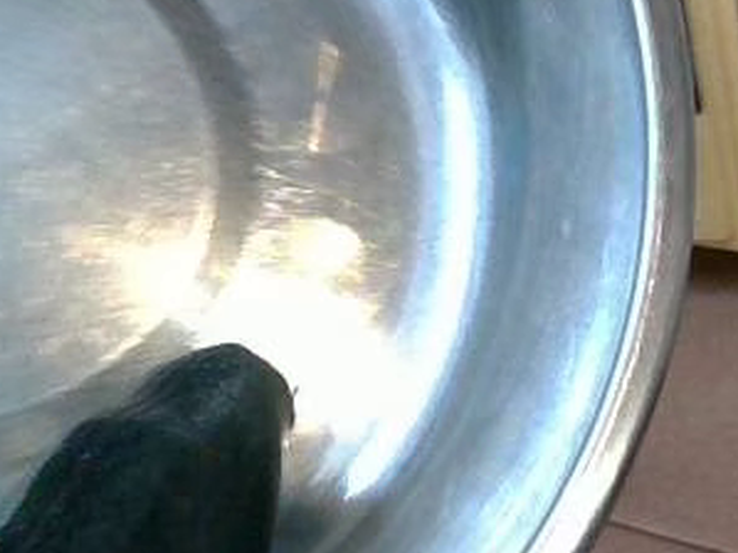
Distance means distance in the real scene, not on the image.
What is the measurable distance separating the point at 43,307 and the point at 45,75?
30mm

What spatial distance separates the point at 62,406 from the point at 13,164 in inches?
1.24

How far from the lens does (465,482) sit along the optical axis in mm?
115

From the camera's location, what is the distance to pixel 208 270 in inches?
5.39

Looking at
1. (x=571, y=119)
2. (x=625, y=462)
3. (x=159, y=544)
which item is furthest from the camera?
(x=571, y=119)

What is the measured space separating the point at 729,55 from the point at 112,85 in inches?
7.08

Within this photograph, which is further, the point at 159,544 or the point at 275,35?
the point at 275,35

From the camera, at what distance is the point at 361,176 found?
136 mm

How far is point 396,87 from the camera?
135 mm

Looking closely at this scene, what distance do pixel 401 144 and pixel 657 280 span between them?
45 millimetres

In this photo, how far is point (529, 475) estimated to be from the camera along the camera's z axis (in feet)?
0.356

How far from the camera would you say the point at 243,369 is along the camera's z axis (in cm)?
9.7

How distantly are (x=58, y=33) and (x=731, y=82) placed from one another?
0.186m

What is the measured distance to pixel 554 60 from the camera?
0.122 meters

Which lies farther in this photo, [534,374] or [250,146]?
[250,146]

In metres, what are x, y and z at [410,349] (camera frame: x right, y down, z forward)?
(0.006, 0.010, 0.130)

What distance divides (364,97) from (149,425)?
0.068 meters

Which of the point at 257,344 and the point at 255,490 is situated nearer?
the point at 255,490

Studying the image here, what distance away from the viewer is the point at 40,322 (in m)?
0.132

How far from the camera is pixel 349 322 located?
0.436 feet

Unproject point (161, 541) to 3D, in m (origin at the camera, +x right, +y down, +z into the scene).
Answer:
(-0.014, 0.019, 0.071)

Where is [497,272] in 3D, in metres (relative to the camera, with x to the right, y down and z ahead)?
(0.016, 0.000, 0.125)

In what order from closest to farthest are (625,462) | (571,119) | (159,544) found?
(159,544) → (625,462) → (571,119)
